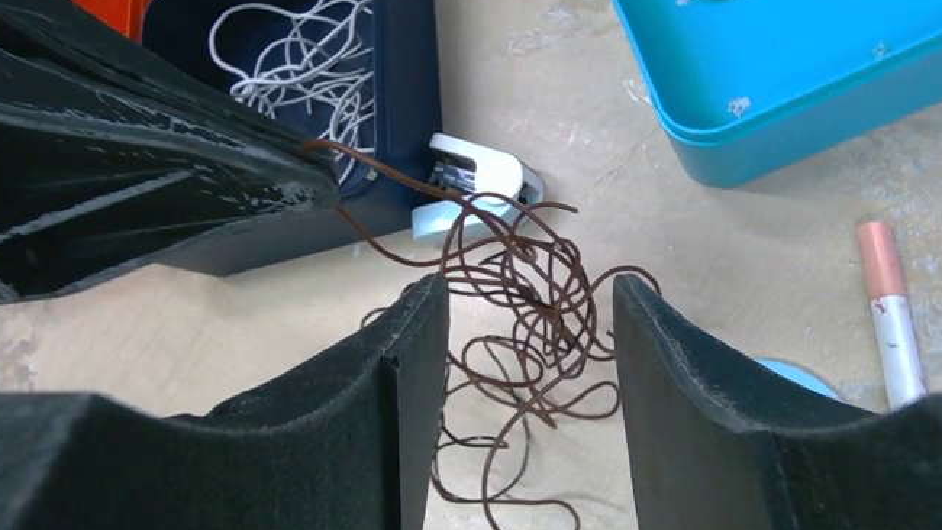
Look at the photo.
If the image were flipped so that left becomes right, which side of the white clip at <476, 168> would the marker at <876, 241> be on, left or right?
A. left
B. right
A
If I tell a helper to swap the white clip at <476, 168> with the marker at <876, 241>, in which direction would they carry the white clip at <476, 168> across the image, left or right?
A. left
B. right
B
